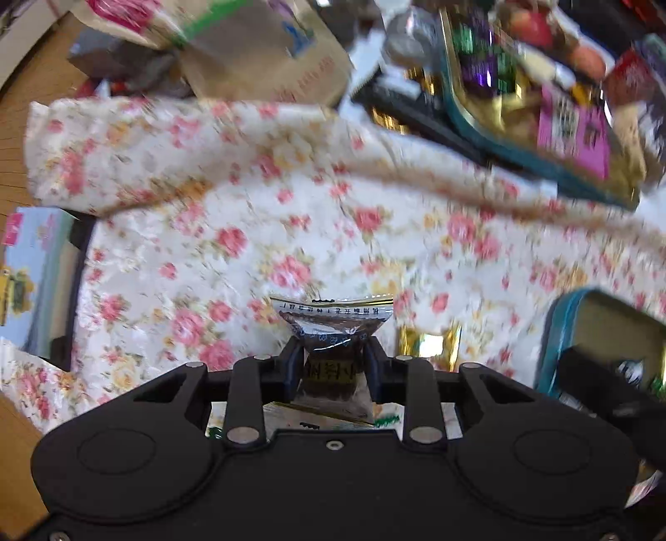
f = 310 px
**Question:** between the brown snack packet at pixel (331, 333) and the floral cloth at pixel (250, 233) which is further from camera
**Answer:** Farther: the floral cloth

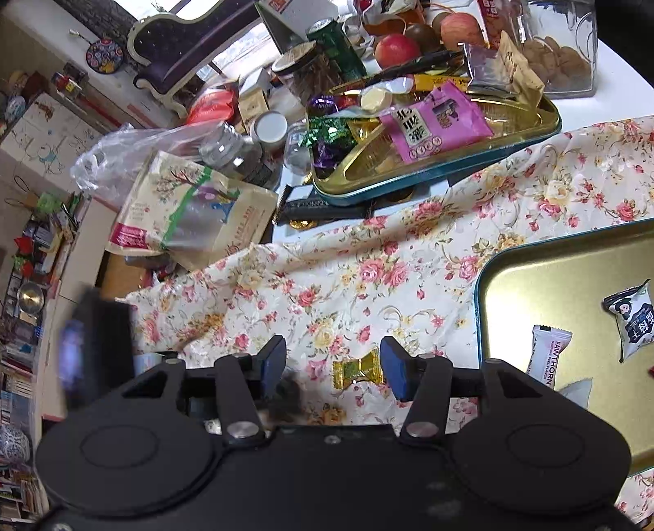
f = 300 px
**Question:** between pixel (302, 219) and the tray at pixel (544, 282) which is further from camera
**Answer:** Farther: pixel (302, 219)

